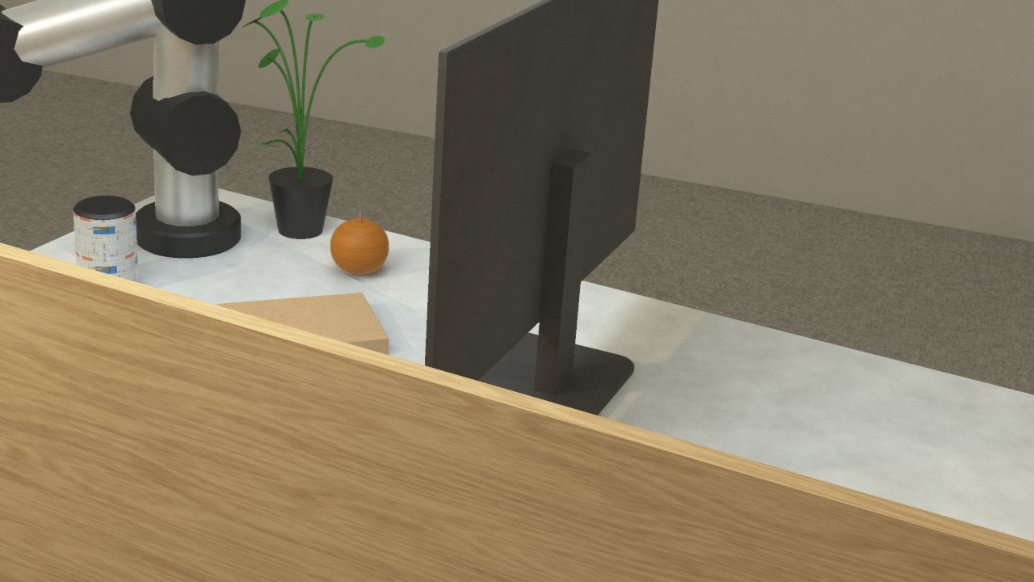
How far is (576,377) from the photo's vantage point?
1.757 metres

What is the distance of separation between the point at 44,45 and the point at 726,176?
317.0 cm

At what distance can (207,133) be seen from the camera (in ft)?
6.468

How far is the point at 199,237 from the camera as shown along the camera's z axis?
200.9cm

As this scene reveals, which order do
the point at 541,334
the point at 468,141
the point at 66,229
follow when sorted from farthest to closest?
1. the point at 66,229
2. the point at 541,334
3. the point at 468,141

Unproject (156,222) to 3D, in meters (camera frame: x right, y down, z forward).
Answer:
(-0.480, -0.091, 2.034)

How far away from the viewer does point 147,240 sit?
2019 mm

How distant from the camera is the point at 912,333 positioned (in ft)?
12.906

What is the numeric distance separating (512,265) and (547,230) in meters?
0.087

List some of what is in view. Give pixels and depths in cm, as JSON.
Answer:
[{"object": "monitor", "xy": [535, 192], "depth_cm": 158.8}]

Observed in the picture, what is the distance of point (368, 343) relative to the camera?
1.786 meters

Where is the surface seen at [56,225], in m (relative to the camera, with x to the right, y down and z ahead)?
(-1.271, -0.179, 4.218)

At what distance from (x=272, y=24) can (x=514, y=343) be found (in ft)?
12.319

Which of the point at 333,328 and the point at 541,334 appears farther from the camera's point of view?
the point at 333,328

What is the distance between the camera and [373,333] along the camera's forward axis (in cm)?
180.1

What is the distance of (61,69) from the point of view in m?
5.515

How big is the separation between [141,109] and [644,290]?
2.248 m

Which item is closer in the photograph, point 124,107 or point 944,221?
point 944,221
